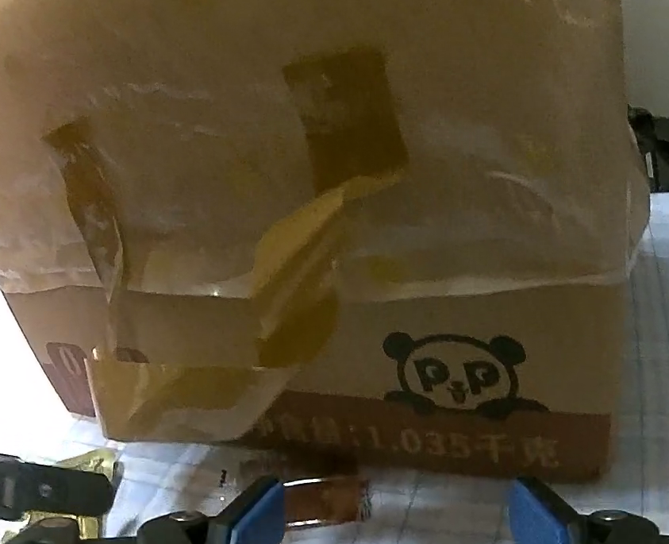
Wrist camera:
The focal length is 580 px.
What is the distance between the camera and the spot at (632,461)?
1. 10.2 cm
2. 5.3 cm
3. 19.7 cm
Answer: 3. 19.7 cm
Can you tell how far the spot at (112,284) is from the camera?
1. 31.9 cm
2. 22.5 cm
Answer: 2. 22.5 cm
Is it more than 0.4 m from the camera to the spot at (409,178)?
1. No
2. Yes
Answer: 1. No
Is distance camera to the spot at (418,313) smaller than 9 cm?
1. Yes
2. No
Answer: 2. No
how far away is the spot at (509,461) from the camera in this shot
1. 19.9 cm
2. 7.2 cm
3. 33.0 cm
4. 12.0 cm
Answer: 1. 19.9 cm
